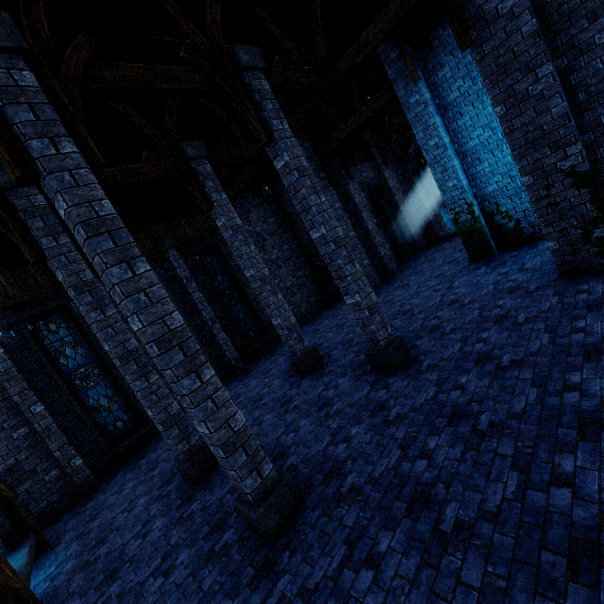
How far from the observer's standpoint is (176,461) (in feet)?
22.2

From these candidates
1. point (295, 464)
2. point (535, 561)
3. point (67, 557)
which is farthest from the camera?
point (67, 557)

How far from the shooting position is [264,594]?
351 centimetres

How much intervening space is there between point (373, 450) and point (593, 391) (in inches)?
118

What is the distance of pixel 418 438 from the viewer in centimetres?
454

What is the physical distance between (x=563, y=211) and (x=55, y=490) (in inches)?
576

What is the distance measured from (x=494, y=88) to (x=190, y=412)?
8206mm

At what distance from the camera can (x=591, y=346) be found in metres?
4.50

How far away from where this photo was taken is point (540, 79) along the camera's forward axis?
5.66m

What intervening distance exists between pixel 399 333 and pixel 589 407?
16.0ft

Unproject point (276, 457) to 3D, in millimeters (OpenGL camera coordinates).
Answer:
(-489, -3036, -5906)

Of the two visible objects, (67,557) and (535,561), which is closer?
(535,561)

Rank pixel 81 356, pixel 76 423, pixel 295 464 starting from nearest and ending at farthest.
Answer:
1. pixel 295 464
2. pixel 76 423
3. pixel 81 356

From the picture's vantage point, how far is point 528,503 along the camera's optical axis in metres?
3.02

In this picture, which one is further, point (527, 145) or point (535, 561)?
point (527, 145)

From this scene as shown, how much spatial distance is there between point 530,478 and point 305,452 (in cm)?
348

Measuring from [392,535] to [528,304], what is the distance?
556cm

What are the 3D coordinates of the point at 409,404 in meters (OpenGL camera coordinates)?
(1.91, -1.83, -5.38)

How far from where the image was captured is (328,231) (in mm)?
6328

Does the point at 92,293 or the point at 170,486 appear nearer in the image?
the point at 92,293

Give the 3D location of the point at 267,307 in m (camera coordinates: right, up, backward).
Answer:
(-1.02, -0.15, -8.95)

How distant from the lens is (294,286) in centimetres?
1570

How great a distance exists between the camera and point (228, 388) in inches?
462
